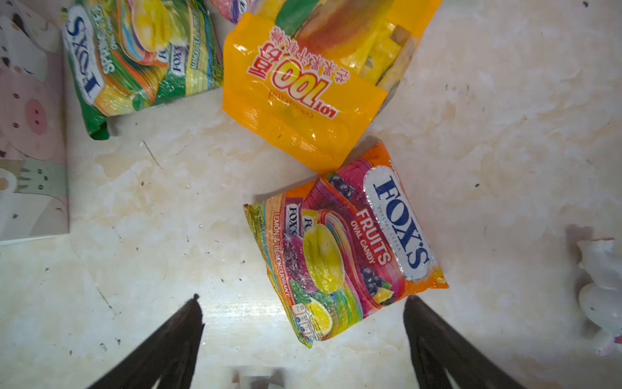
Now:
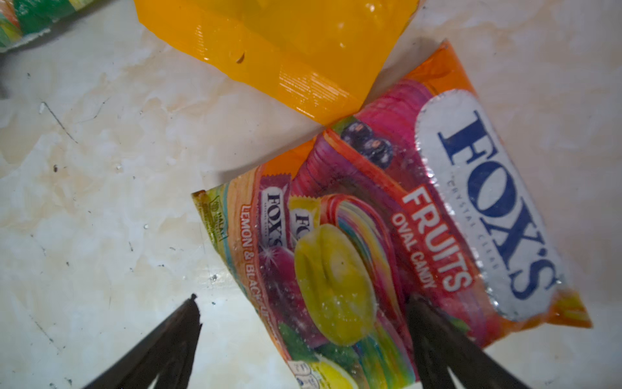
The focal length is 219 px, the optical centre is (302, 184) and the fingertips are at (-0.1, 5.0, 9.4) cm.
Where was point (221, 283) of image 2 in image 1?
[247, 265]
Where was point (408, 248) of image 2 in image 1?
[358, 237]
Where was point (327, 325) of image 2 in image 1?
[318, 280]
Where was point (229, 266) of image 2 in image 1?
[262, 248]
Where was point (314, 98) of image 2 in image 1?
[315, 160]
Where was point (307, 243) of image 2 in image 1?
[310, 233]
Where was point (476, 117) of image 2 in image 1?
[390, 178]
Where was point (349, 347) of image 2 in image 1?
[329, 295]
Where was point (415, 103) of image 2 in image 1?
[364, 169]
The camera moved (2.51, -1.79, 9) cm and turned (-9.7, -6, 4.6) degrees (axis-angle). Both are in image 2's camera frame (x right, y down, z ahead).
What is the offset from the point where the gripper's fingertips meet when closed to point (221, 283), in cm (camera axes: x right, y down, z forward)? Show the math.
Match in image 1: (247, 265)
Lens distortion: small
Without the rotation = (247, 265) rotated by (9.7, 6, -4.6) degrees = (278, 227)
Disparity in x = 278 − 221 = 57 px
Pixels from centre = 278 − 302 = -24 px
Depth = (focal length × move right − pixels from centre × move ahead) / disparity = (219 × 2.51 − (-24) × 9) / 57 = (549.69 − (-216)) / 57 = 765.69 / 57 = 13.4 cm
Right of the camera ≈ -4.9 cm
Down from the camera ≈ 5.7 cm
From the fingertips = (right, down, depth) − fingertips = (-4.9, 5.7, 13.4) − (-0.1, 5.0, 9.4) = (-4.8, 0.7, 4.0) cm
Between the fingers? no
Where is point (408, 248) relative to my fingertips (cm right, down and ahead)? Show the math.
Match in image 1: (358, 237)
Lens distortion: small
Without the rotation = (358, 237) rotated by (9.7, 6, -4.6) degrees = (384, 194)
Disparity in y = 194 − 248 = -54 px
Pixels from centre = 194 − 184 = 10 px
Depth = (focal length × move down − pixels from centre × move ahead) / disparity = (219 × (-1.79) − 10 × 9) / (-54) = (-392.01 − 90) / (-54) = -482.01 / (-54) = 8.9 cm
Right of the camera ≈ 4.4 cm
Down from the camera ≈ 2.4 cm
From the fingertips = (right, down, depth) − fingertips = (4.4, 2.4, 8.9) − (-0.1, 5.0, 9.4) = (4.5, -2.6, -0.5) cm
Between the fingers? no
